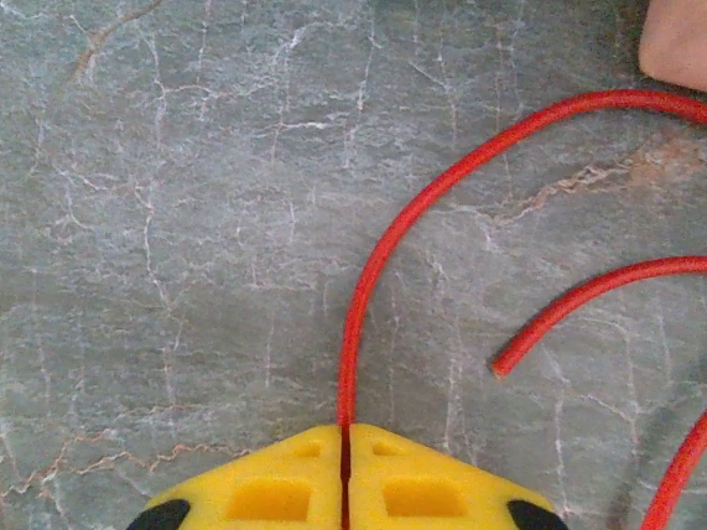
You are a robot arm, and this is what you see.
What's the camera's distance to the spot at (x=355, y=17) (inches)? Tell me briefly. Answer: 4.0 inches.
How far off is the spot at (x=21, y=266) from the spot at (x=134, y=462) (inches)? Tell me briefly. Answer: Best guess: 1.9 inches.
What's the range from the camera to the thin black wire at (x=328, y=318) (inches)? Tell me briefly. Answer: I can't spot any thin black wire.
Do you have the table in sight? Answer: yes
